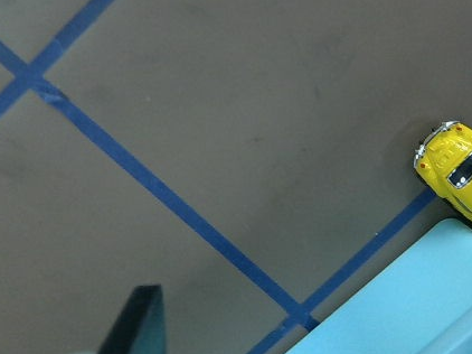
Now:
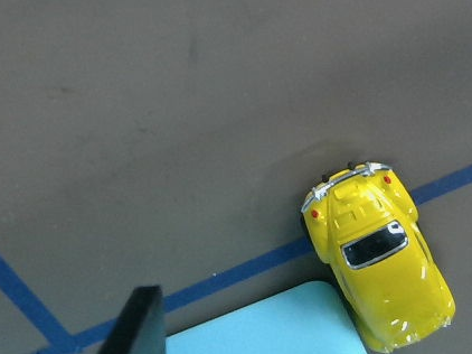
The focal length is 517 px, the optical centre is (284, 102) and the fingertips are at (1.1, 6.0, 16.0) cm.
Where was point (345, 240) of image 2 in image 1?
[447, 173]
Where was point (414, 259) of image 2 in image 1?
out of view
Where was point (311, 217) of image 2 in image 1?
[421, 169]
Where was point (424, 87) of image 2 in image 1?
[459, 66]
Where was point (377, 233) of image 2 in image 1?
[465, 161]
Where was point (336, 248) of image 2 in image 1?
[444, 180]
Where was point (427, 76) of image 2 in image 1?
[458, 58]
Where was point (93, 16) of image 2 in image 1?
[260, 93]
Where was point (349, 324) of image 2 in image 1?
out of view
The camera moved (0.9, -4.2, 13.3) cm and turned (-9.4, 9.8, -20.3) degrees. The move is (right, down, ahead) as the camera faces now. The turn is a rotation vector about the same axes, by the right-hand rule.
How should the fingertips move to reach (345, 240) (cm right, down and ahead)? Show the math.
Match in image 1: (447, 173)
Lens distortion: small
With the camera's turn undone = (447, 173) rotated by (9.4, -9.8, 20.3) degrees = (336, 123)
Disparity in y = 123 − 240 = -117 px
Pixels from centre = 123 − 102 = 21 px
Depth = (focal length × move down − pixels from centre × move ahead) / disparity = (517 × (-4.2) − 21 × 13.3) / (-117) = (-2171.4 − 279.3) / (-117) = -2450.7 / (-117) = 20.9 cm
Right of the camera = (x − centre x) × depth / focal length = (345 − 284) × 20.9 / 517 = 2.5 cm
Down from the camera = (y − centre y) × depth / focal length = (240 − 102) × 20.9 / 517 = 5.6 cm
Offset = (right, down, depth) − fingertips = (2.5, 5.6, 20.9) − (1.1, 6.0, 16.0) = (1.4, -0.4, 4.9) cm
Would closing now pinch that exact spot? no
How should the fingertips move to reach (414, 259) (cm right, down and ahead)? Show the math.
Match in image 1: out of view, so can't triangulate
Depth ≈ 21.1 cm
Right of the camera = (x − centre x) × depth / focal length = (414 − 284) × 21.1 / 517 = 5.3 cm
Down from the camera = (y − centre y) × depth / focal length = (259 − 102) × 21.1 / 517 = 6.4 cm
Offset = (right, down, depth) − fingertips = (5.3, 6.4, 21.1) − (1.1, 6.0, 16.0) = (4.2, 0.4, 5.1) cm
Would closing now pinch that exact spot? no
